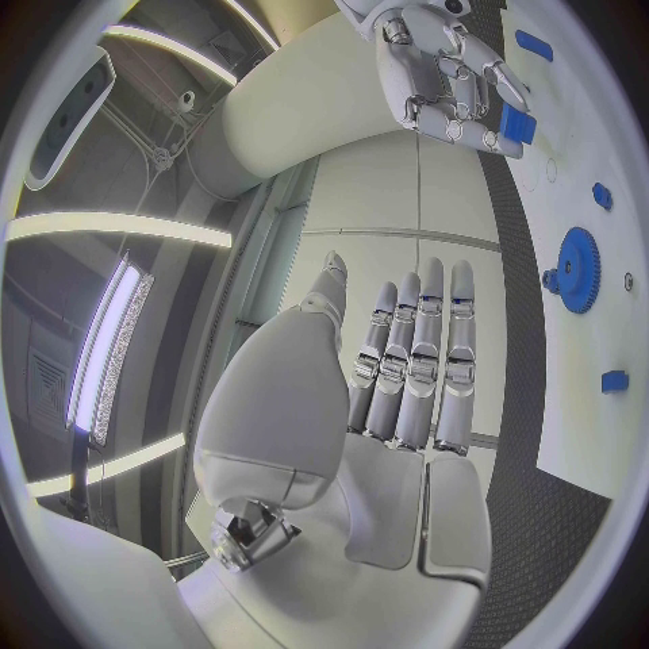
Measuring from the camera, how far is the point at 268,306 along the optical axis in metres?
1.79

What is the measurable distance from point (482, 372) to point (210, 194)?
272.1 centimetres

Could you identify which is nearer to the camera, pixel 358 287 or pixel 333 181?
pixel 358 287

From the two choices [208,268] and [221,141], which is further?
[208,268]

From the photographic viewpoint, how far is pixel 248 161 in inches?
51.84

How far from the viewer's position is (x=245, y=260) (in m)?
1.80

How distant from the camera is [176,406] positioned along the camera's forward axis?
1.44 m

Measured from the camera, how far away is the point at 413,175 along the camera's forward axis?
1039 mm

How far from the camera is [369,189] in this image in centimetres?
117.8

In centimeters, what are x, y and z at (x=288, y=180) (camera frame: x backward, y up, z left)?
(-209.8, 157.0, 50.9)

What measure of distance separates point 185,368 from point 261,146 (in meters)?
1.79

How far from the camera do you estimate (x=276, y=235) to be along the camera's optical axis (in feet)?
6.46

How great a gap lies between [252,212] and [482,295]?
6.944 ft

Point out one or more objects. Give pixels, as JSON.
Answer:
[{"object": "small blue block", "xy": [515, 125]}]

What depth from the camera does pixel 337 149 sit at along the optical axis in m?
1.43

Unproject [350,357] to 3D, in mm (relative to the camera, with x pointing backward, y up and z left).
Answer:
(-964, -122, -125)

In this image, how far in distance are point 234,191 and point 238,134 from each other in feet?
2.18
